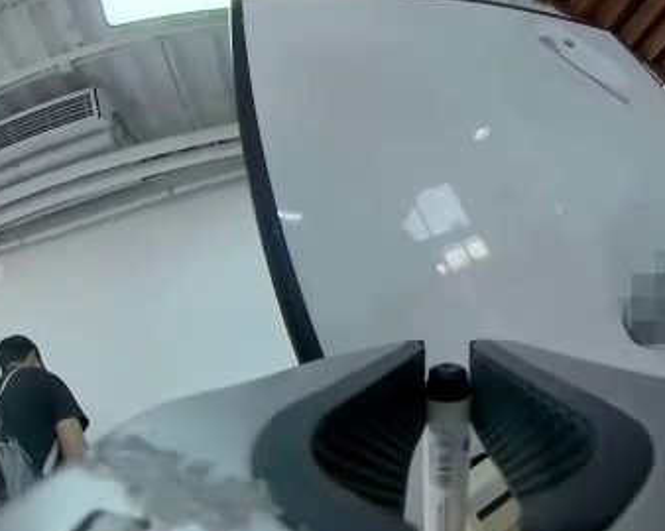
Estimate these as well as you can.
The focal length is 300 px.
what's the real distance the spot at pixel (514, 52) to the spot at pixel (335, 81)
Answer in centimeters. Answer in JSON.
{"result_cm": 39}

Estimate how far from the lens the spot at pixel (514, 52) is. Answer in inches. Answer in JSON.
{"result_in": 16}

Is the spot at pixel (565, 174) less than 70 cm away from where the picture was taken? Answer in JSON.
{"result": true}

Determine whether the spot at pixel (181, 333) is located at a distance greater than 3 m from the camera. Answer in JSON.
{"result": false}

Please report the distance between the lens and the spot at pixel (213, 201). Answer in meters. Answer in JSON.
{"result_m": 2.03}

